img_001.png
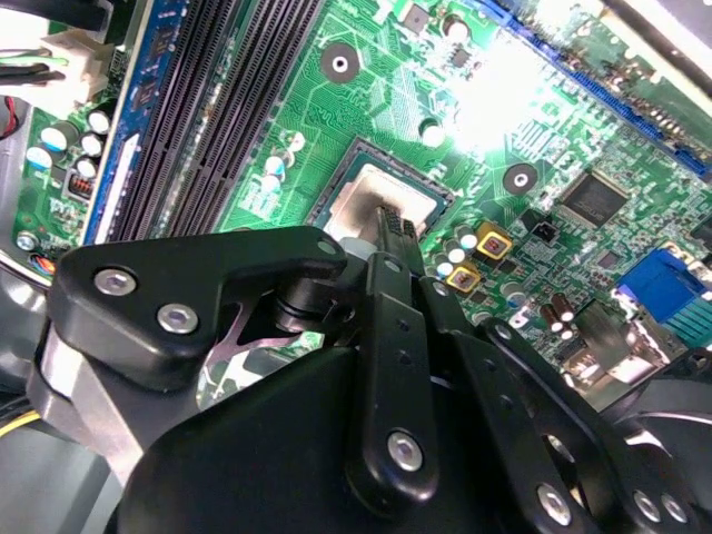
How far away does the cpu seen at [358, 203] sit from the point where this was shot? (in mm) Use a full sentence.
The cpu seen at [358, 203] has a depth from the camera of 159 millimetres.
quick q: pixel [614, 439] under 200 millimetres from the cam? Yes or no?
yes
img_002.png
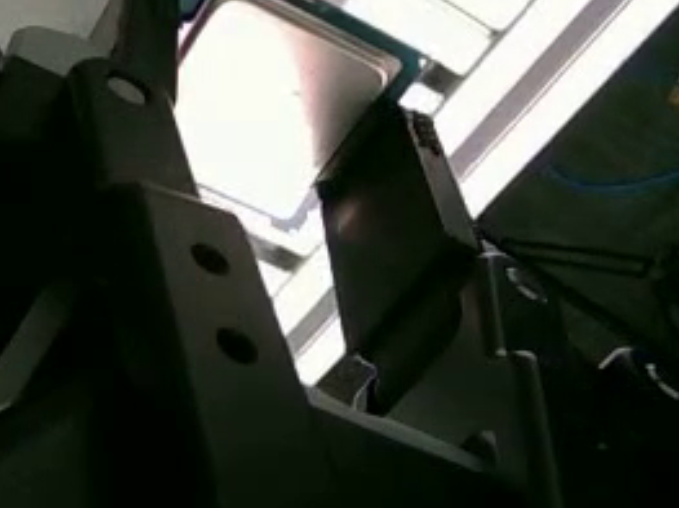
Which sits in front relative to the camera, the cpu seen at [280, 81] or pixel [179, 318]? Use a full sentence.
Between the cpu seen at [280, 81] and pixel [179, 318], the lens is nearest to pixel [179, 318].
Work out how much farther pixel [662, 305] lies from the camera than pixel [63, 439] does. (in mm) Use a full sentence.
The depth of pixel [662, 305] minus the depth of pixel [63, 439] comes out to 1307 millimetres.
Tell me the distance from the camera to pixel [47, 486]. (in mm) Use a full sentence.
Seen from the camera, pixel [47, 486] lies at a depth of 70 millimetres.
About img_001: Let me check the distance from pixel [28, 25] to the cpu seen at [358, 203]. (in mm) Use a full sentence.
As the crow flies, pixel [28, 25] to the cpu seen at [358, 203] is 112 millimetres.
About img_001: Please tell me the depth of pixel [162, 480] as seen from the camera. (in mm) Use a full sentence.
The depth of pixel [162, 480] is 51 millimetres.
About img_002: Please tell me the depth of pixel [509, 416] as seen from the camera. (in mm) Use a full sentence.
The depth of pixel [509, 416] is 100 millimetres.
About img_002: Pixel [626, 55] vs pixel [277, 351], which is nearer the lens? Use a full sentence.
Between pixel [277, 351] and pixel [626, 55], the nearer to the camera turns out to be pixel [277, 351].
